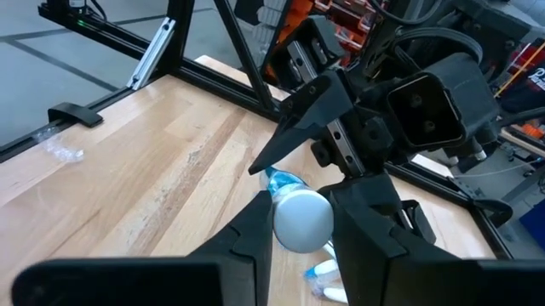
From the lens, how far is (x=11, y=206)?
255mm

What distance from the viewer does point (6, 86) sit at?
60.86 inches

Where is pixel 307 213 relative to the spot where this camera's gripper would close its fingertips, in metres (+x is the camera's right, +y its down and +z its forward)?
(0.001, 0.002, -0.017)

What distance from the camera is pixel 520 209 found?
2882mm

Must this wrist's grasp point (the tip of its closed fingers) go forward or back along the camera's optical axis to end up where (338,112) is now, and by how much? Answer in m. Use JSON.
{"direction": "forward", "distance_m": 0.069}

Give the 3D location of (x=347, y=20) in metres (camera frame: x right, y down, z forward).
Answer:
(0.573, -1.046, 2.143)

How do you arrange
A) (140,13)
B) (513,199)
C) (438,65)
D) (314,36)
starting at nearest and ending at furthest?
(438,65) → (314,36) → (513,199) → (140,13)

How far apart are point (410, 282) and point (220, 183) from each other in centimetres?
34.9

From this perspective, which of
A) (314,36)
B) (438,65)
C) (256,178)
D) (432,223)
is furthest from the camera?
(432,223)

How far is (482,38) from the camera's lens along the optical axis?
18.9 cm

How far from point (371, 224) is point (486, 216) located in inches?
26.96

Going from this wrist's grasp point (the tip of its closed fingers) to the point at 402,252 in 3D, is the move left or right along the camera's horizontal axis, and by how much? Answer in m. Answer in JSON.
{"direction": "right", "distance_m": 0.017}

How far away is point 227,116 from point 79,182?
0.281 m

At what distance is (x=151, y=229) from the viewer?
0.291 meters

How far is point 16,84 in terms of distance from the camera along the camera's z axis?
158.9 centimetres

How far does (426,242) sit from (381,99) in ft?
0.482

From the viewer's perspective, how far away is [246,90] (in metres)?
0.601

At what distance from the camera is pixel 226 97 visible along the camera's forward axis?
0.576m

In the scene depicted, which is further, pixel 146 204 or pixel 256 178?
pixel 256 178

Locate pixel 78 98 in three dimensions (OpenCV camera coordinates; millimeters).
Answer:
(-1221, -349, 1702)

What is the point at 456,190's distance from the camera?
623mm

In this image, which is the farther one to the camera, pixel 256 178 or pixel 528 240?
pixel 528 240

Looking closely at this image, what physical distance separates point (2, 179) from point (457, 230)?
685mm

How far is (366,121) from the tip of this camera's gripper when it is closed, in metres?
0.112

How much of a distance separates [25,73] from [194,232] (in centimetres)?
209.2

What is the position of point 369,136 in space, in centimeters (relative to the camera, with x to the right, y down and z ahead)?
(6.8, -1.3, 19.7)

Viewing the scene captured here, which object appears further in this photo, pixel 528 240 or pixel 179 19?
pixel 528 240
